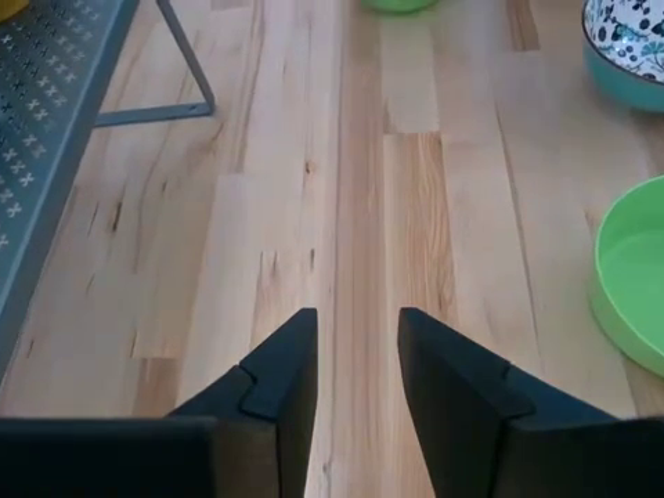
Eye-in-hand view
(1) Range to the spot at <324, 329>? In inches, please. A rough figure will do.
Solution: 11
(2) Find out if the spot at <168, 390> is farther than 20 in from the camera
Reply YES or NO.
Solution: NO.
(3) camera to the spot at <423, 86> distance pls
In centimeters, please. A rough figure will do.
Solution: 37
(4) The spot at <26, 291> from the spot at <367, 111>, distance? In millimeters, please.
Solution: 275
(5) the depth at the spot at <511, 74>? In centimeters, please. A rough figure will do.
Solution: 36
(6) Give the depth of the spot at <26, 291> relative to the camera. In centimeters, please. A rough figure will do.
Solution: 18
